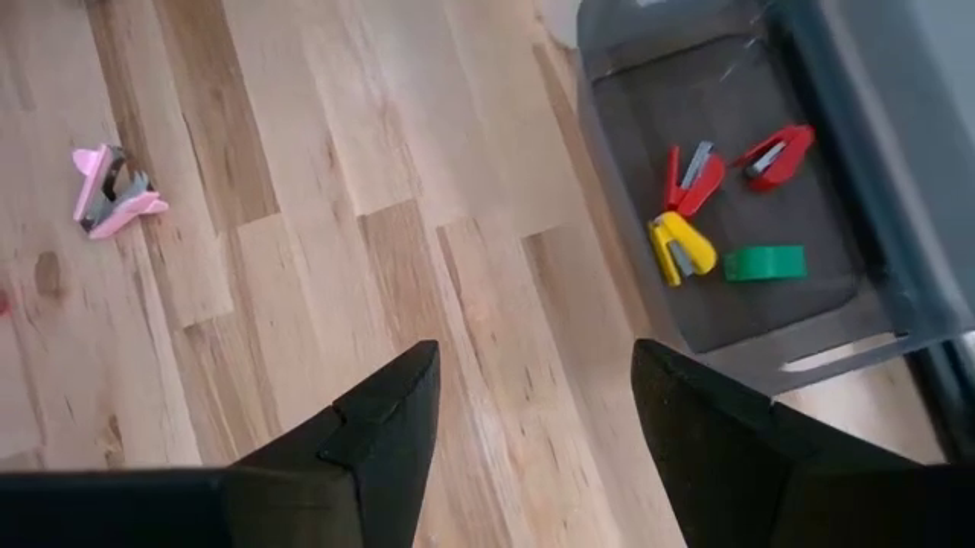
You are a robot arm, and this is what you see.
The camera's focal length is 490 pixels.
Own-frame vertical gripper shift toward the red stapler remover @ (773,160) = Up
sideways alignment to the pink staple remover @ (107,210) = 0.246 m to the left
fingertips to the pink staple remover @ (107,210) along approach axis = 0.193 m
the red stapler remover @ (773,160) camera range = 0.269 m
